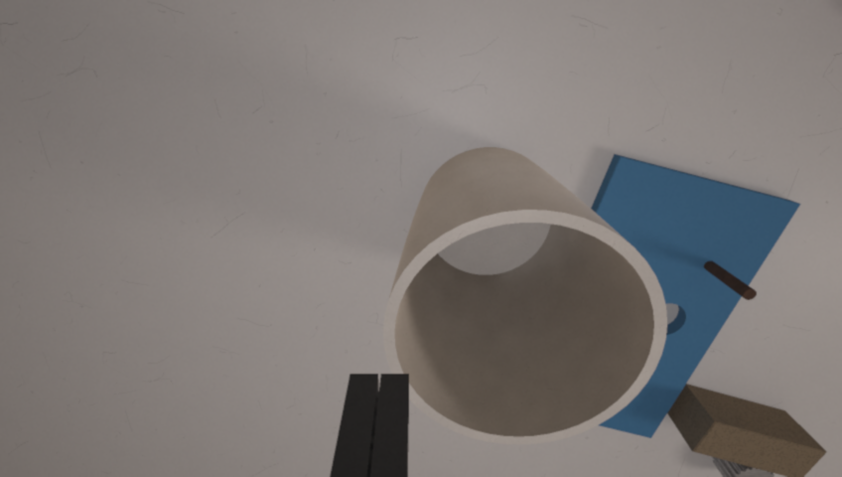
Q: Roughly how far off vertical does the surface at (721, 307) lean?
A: 90°.
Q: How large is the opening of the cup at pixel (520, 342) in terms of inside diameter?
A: 8.8 cm.
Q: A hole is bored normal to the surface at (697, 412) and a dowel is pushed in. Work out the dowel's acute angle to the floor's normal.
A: 90°.
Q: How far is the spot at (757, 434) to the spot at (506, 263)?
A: 20.8 cm.
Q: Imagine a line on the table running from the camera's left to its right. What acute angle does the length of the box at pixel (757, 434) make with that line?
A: 15°.
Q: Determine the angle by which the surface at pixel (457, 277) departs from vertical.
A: 2°.
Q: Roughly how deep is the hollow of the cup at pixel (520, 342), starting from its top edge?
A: 13.3 cm.
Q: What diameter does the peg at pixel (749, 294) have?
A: 0.7 cm.
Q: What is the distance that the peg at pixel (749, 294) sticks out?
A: 3.8 cm.
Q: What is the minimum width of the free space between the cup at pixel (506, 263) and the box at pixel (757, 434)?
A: 16.1 cm.
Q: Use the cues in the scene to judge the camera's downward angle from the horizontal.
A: 68°.
